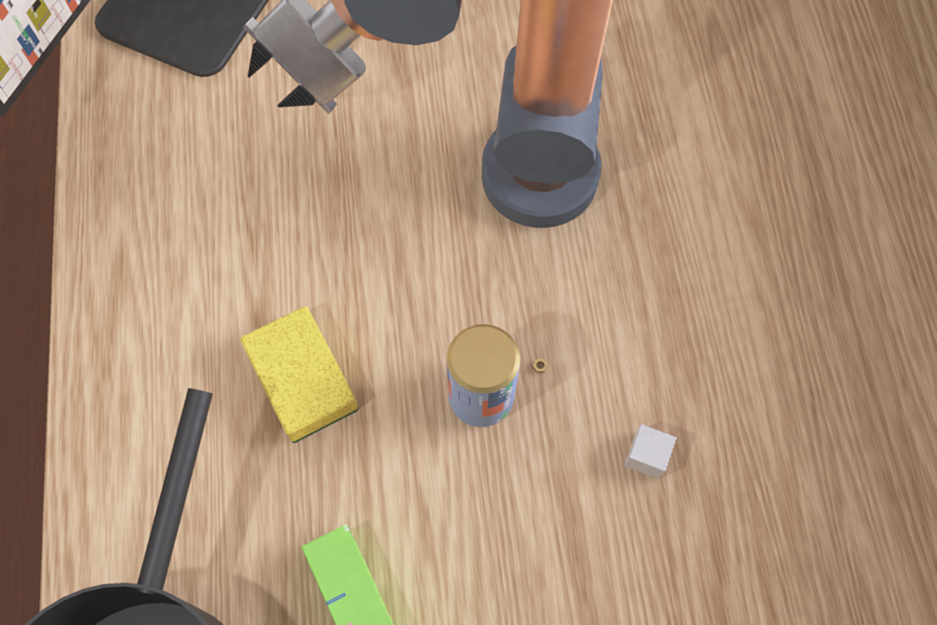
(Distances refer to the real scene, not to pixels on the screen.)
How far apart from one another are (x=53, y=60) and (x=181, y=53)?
3.090 ft

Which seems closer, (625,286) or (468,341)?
(468,341)

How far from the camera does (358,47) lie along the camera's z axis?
3.796ft

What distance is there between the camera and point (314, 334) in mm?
984

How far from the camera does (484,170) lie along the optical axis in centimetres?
105.9

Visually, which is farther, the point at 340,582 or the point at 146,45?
the point at 146,45

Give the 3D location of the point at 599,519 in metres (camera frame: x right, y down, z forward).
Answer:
(0.127, 0.200, 0.955)

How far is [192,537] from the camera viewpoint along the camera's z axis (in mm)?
946

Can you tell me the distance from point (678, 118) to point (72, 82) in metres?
0.694

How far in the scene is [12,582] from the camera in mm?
1563

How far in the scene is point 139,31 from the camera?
3.777ft

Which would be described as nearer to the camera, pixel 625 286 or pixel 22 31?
pixel 22 31

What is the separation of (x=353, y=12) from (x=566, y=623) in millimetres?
583

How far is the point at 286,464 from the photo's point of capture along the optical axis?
973mm

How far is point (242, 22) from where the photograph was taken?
1157mm

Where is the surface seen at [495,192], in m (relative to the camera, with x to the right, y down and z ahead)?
(0.029, -0.127, 1.049)

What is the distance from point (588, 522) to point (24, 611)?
1.039m
